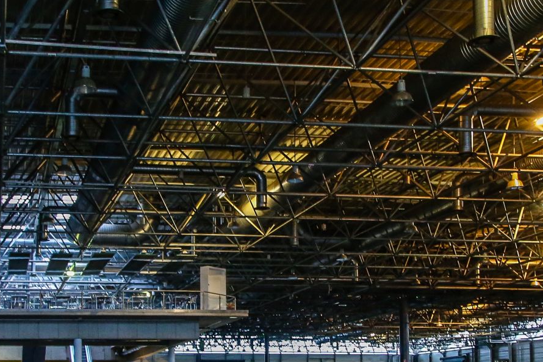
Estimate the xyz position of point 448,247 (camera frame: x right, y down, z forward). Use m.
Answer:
(9.12, 3.43, 52.04)

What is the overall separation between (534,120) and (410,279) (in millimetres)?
24179

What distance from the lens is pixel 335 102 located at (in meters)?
31.8

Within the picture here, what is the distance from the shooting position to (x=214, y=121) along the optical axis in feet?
90.4

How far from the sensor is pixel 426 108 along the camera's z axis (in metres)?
26.3

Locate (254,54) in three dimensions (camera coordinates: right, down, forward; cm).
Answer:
(-45, -339, 2757)

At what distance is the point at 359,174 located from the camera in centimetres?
3790

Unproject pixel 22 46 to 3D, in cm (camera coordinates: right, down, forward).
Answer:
(-536, -290, 2272)

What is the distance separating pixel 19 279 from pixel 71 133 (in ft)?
129

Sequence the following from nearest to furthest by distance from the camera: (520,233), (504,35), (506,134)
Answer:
(504,35) < (506,134) < (520,233)

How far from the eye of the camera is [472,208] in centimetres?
4239

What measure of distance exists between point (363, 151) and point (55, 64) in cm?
968

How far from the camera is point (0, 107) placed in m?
26.3

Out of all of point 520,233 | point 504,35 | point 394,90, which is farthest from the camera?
point 520,233

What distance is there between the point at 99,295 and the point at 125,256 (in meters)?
7.96

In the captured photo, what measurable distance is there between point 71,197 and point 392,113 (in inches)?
924

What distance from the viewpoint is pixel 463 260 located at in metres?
53.7

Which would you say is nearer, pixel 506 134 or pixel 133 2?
pixel 133 2

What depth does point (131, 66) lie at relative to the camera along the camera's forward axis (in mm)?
26240

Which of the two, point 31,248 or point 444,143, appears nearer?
point 444,143

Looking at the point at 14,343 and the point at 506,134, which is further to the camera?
the point at 14,343

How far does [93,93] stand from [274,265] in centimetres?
3169

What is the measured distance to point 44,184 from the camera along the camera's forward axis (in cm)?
3498
